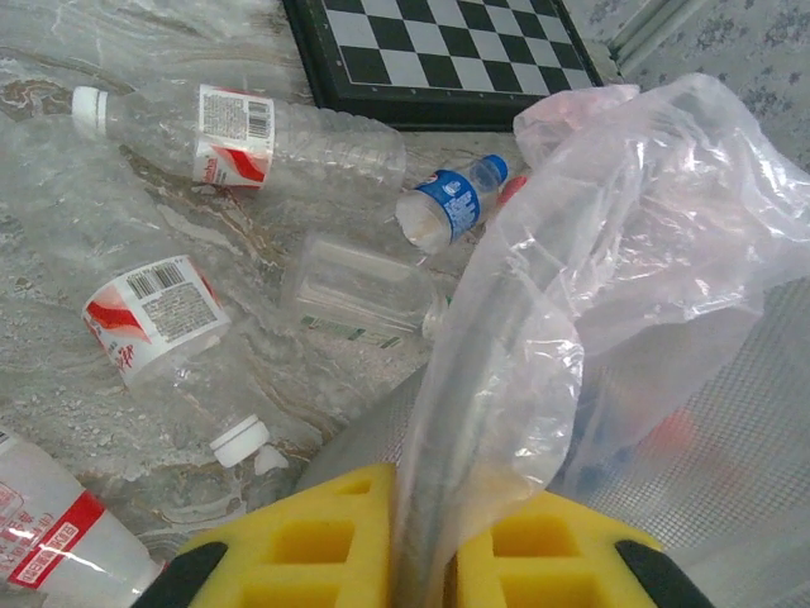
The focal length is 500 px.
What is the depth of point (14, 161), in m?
0.322
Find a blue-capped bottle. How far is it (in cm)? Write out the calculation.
Location: (457, 196)
Opposite edges: (436, 171), (474, 225)
Apparent size = √((474 − 436)² + (225 − 171)²) = 66 px
Real size ≈ 5.4 cm
Distance from the camera = focal length × real size / apparent size = 500 × 5.4 / 66 = 40.9 cm
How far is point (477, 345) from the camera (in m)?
0.074
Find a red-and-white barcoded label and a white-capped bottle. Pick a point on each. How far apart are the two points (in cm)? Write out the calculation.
Red-and-white barcoded label: pixel (237, 120), depth ≈ 33.1 cm
White-capped bottle: pixel (158, 319), depth ≈ 26.8 cm
Offset in the image plane ≈ 13.3 cm
Depth offset = 33.1 − 26.8 = 6.3 cm
Straight-line distance = √(offset in the image plane² + depth offset²) = √(13.3² + 6.3²) = 14.7 cm
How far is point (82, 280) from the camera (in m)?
0.299
